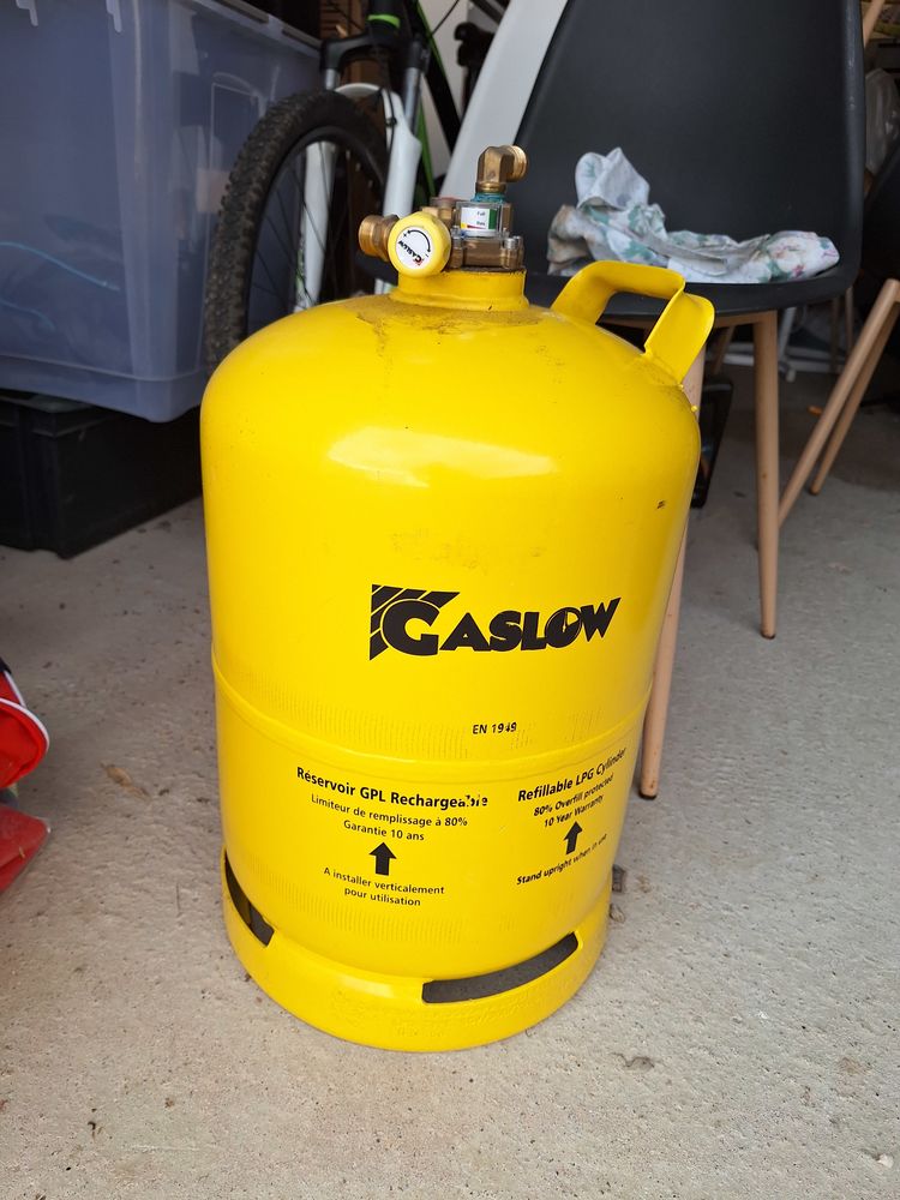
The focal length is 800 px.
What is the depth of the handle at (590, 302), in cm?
51.7
